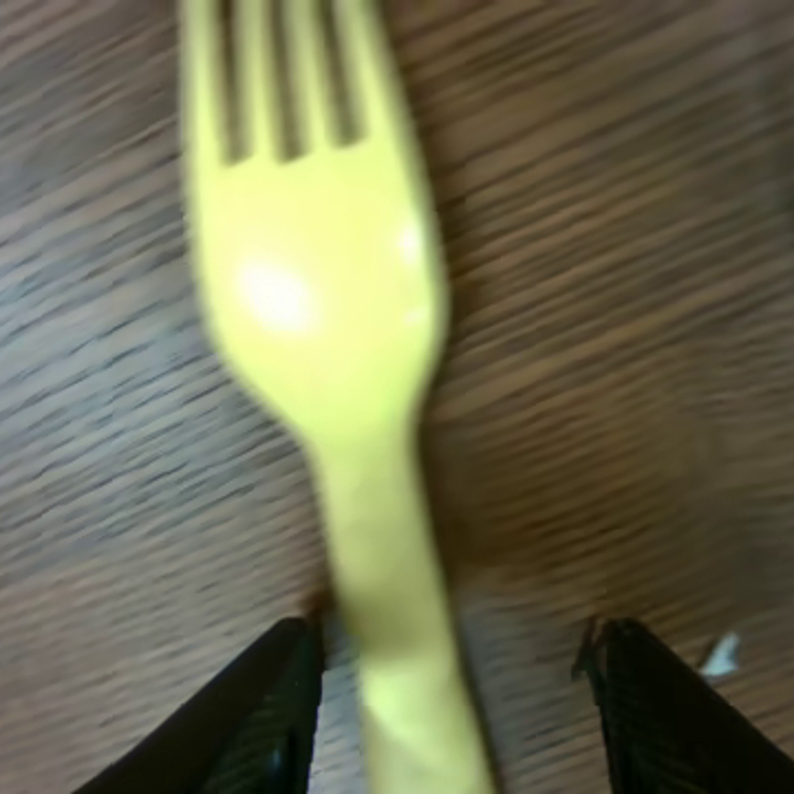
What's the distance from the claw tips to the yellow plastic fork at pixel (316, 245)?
55 millimetres
